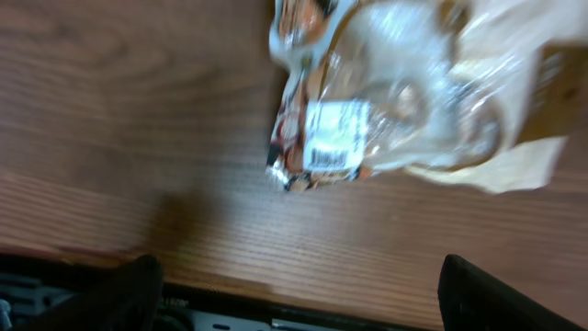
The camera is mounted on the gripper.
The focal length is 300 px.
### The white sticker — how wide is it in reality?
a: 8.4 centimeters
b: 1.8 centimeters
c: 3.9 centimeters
c

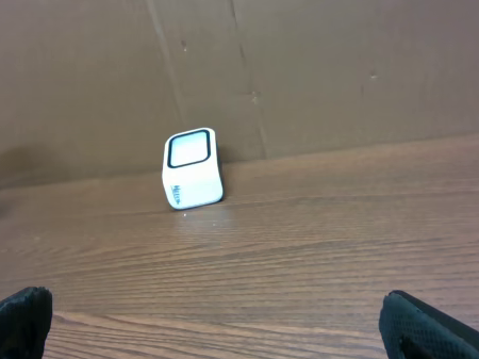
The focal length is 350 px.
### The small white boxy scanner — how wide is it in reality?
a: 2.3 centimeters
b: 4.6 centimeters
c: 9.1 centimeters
c

